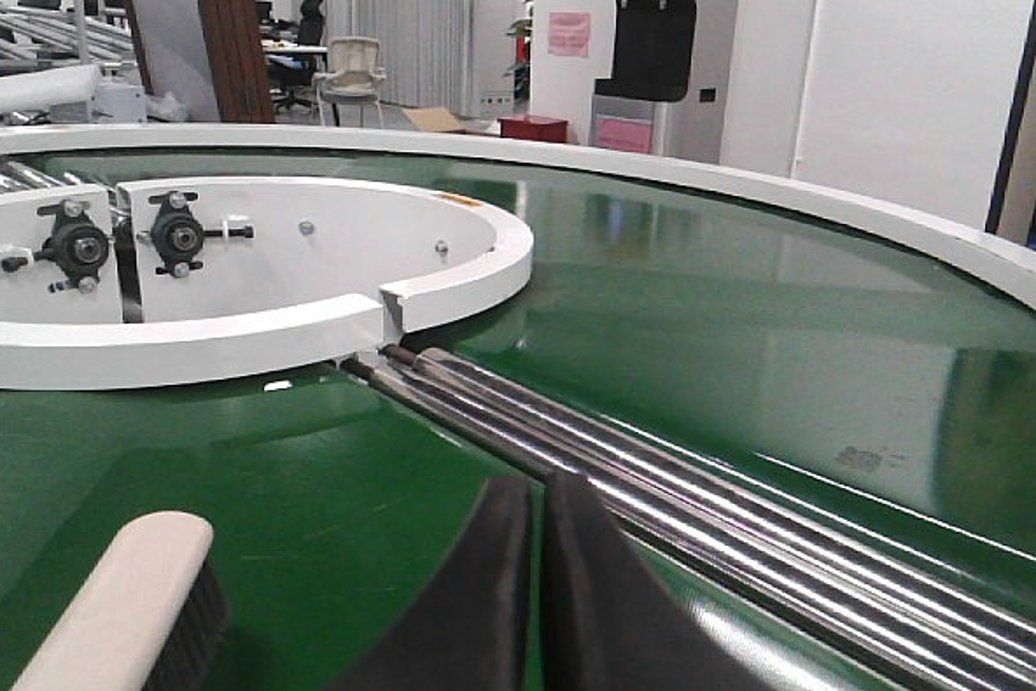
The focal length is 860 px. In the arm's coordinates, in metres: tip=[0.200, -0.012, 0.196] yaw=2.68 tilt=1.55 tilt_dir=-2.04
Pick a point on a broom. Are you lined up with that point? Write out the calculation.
Broom: at (100, 648)
Spot straight below the gripper: (536, 539)
Error right in the picture ≈ -0.127 m
Error up in the picture ≈ 0.119 m (measured in the arm's xy plane; from this camera angle, the point appears below the landing spot)
Picture right, in the arm's axes = (cos(yaw), sin(yaw)) = (cos(2.68), sin(2.68)) = (-0.895, 0.445)
Picture up, in the arm's axes = (-sin(yaw), cos(yaw)) = (-0.445, -0.895)
Move = error right * picture right + error up * picture up = -0.127 * (-0.895, 0.445) + 0.119 * (-0.445, -0.895) = (0.061, -0.163) m
Goal = tip + move = (0.200, -0.012) + (0.061, -0.163) = (0.261, -0.175) m
Length of the move = sqrt(0.061^2 + (-0.163)^2) = 0.174 m
Lined up (within 0.02 m)? 0.174 >= 0.02, so no
